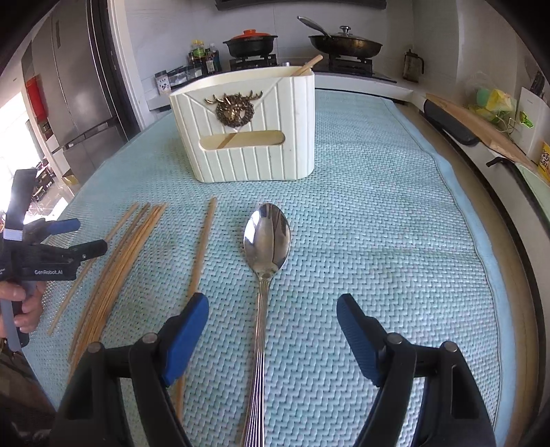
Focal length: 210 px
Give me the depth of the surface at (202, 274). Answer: Maybe 17.8 cm.
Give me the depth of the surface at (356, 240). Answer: Maybe 18.6 cm.
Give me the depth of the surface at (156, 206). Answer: Maybe 24.5 cm.
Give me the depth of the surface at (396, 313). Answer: Maybe 13.8 cm.
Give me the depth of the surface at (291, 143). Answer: Maybe 20.8 cm.
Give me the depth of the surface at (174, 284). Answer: Maybe 17.2 cm.
